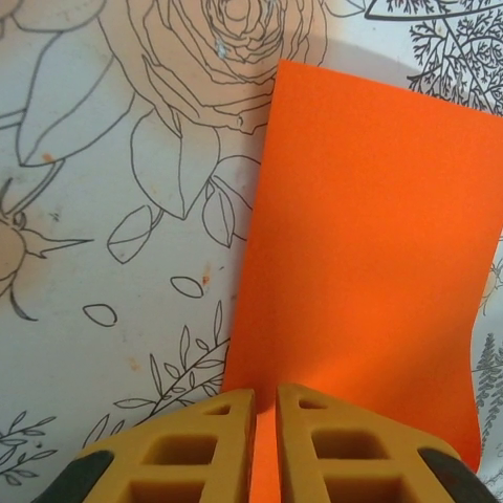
What's the sideways correction so the jaws line up with the orange paper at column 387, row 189? Round it. Don't use digits. right by three centimetres
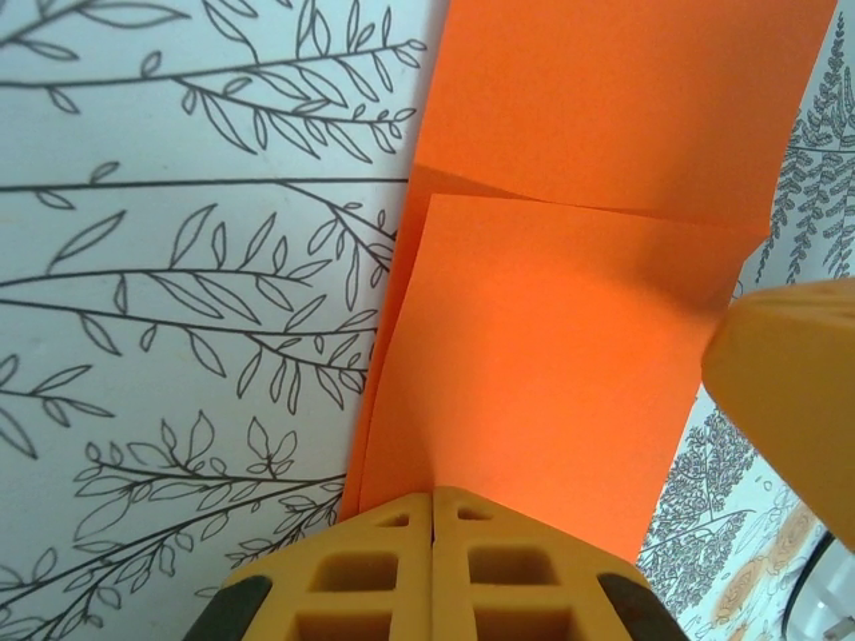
What's the sideways correction so the jaws line up with the orange paper at column 532, row 381? Round it. Don't use digits. right by two centimetres
